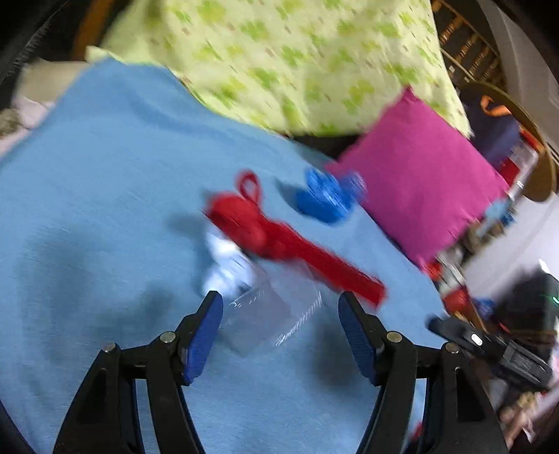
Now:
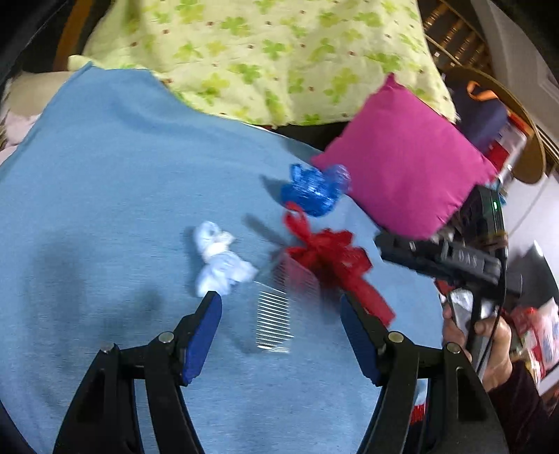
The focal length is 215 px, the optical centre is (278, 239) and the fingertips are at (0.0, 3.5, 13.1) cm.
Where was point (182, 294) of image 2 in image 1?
[187, 292]
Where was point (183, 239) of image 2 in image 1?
[192, 237]
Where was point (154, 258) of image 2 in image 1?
[160, 256]
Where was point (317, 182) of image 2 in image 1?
[333, 189]
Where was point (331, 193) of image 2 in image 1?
[346, 201]
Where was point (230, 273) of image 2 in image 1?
[240, 275]
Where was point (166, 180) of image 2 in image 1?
[180, 177]
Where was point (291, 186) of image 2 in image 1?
[306, 192]
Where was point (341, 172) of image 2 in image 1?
[357, 180]
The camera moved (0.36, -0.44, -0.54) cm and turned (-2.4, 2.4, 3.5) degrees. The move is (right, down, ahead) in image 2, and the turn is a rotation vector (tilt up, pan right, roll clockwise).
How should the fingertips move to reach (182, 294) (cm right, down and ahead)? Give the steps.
In image 1: (187, 292)
Lens distortion: small
Corrected for the turn = (187, 292) rotated by (2.4, -2.4, -3.5) degrees = (180, 289)
Shift in y = 289 − 294 = -5 px, too small to triangulate
Depth by eye ≈ 16.9 cm
Right of the camera ≈ -8.4 cm
Down from the camera ≈ 4.7 cm
Offset = (right, down, depth) − fingertips = (-8.4, 4.7, 16.9) − (0.0, 3.5, 13.1) = (-8.4, 1.2, 3.8) cm
Is that point where the fingertips would close? no
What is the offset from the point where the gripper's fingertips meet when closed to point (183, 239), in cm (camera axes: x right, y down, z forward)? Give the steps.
In image 1: (192, 237)
Lens distortion: small
Corrected for the turn = (192, 237) rotated by (2.4, -2.4, -3.5) degrees = (181, 234)
Shift in y = 234 − 239 = -5 px, too small to triangulate
Depth by eye ≈ 20.7 cm
Right of the camera ≈ -9.8 cm
Down from the camera ≈ 0.0 cm
Offset = (right, down, depth) − fingertips = (-9.8, 0.0, 20.7) − (0.0, 3.5, 13.1) = (-9.8, -3.5, 7.6) cm
Is that point where the fingertips would close? no
